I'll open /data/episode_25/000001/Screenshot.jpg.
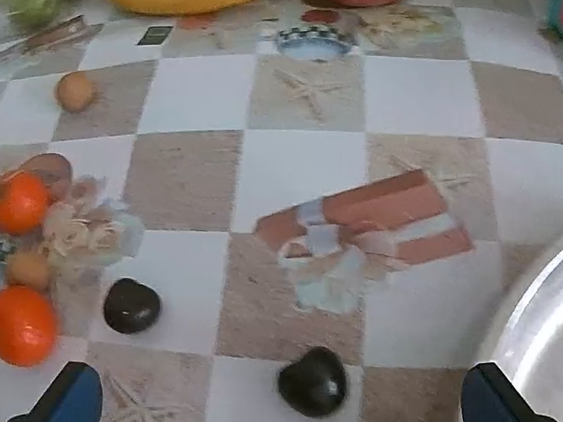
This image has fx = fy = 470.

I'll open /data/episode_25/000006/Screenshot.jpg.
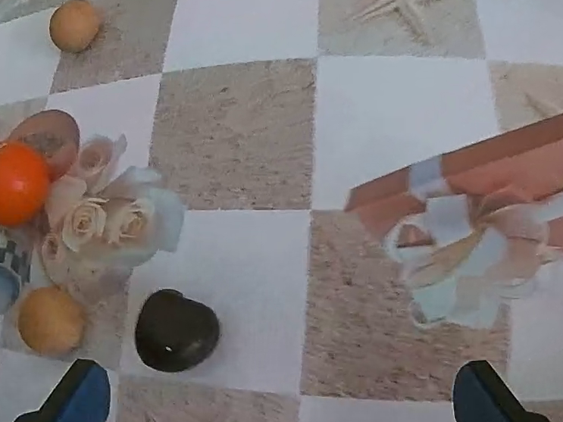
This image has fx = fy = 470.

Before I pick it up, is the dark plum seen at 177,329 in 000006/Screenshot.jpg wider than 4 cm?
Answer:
No.
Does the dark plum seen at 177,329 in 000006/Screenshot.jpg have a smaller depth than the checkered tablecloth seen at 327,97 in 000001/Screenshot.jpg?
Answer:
Yes.
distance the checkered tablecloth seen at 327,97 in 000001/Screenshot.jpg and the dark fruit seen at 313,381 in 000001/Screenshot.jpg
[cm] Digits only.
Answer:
16.0
